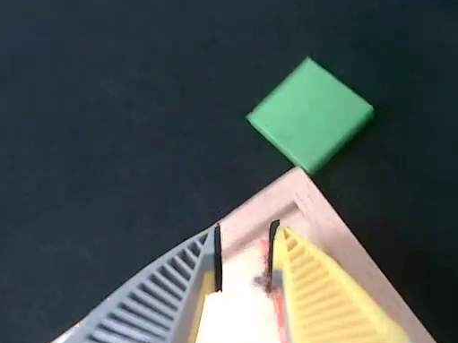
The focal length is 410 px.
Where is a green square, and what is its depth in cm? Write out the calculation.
Location: (311, 115)
Edge pixels: (277, 148), (342, 83)
Size in the image = sqrt((342 - 277)^2 + (148 - 83)^2) = 92 px
Physical size ≈ 3.6 cm
Depth = focal length * physical size / size in the image = 410 * 3.6 / 92 = 16.0 cm
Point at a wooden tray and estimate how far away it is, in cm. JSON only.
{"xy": [327, 220], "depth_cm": 14.8}
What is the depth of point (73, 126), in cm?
18.7
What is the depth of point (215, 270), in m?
0.117
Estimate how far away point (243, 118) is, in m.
0.169
